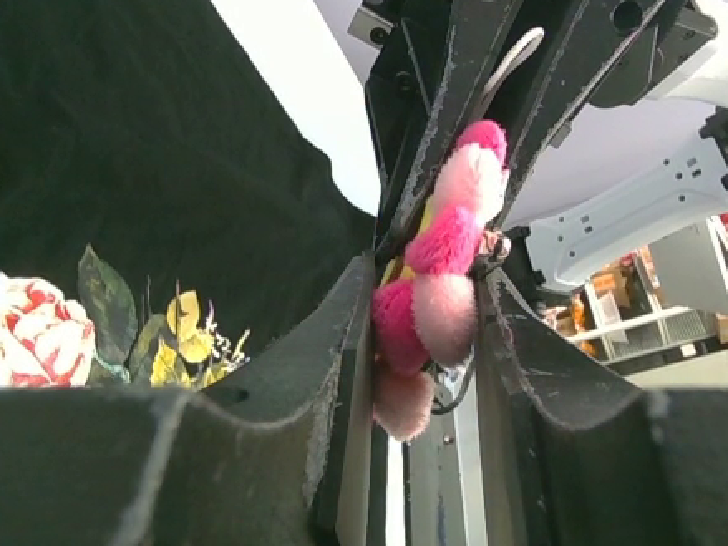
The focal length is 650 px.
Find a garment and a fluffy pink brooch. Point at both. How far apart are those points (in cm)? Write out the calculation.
Garment: pixel (85, 107), depth ≈ 28.7 cm
Fluffy pink brooch: pixel (423, 314), depth ≈ 11.6 cm
Difference in the image plane ≈ 16.6 cm
Depth difference = 28.7 - 11.6 = 17.1 cm
Straight-line distance = sqrt(difference in the image plane^2 + depth difference^2) = sqrt(16.6^2 + 17.1^2) = 23.8 cm
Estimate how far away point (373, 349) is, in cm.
12.2
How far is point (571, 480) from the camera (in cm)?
5.0
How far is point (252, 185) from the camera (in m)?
0.412
